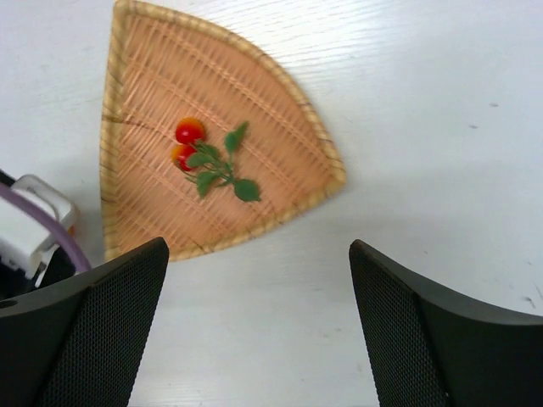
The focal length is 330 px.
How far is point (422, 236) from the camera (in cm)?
31.2
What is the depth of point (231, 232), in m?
0.31
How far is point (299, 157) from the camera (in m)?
0.29
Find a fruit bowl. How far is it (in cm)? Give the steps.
Location: (178, 67)
Edge pixels: (101, 130), (325, 130)
Size in the image = 325 − 101 = 224 px
Physical size ≈ 19.8 cm
Depth = focal length × physical size / size in the image = 330 × 19.8 / 224 = 29.2 cm
